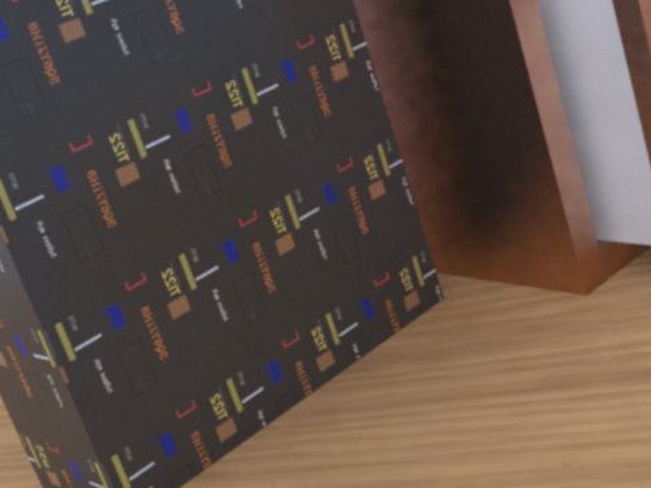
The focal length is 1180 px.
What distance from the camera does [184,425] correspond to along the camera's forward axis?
0.427 m

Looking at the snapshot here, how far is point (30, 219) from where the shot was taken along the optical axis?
0.385 meters

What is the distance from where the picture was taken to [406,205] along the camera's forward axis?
49.0cm

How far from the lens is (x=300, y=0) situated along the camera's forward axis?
0.449m

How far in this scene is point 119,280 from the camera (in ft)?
1.334

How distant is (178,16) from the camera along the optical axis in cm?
41.5

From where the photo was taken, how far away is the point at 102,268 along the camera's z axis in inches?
15.84

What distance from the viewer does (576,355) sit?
423 millimetres

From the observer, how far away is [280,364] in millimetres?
453
